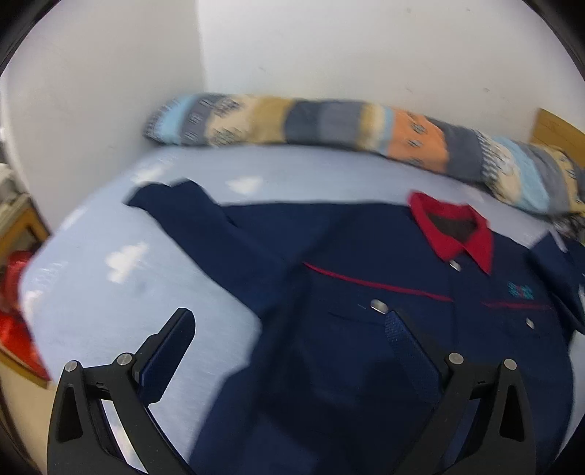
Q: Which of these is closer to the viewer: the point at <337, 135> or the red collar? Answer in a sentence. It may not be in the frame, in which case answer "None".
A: The red collar is closer to the camera.
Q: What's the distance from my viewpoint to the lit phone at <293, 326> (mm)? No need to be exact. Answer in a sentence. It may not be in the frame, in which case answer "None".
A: None
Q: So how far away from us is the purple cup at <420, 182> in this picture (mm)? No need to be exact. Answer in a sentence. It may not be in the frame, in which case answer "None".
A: None
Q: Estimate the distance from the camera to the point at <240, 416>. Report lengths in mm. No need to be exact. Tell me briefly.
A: About 164mm from the camera.
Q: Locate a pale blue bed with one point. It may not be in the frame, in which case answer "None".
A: <110, 285>
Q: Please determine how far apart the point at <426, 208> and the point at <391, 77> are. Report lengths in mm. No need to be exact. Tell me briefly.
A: Roughly 851mm in a straight line.
